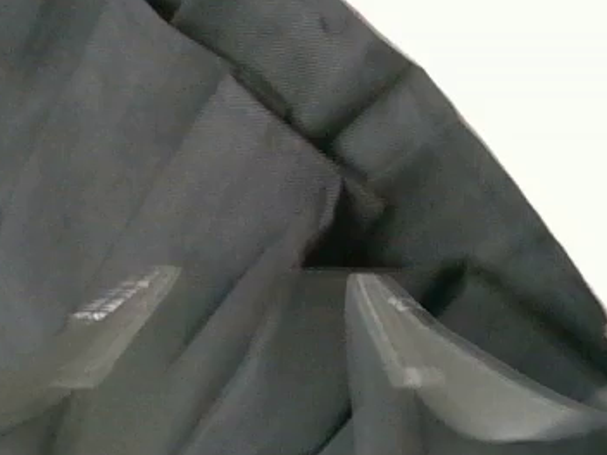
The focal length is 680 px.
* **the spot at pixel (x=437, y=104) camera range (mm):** 204
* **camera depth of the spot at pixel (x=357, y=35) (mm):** 212
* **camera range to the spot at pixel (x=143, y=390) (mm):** 116
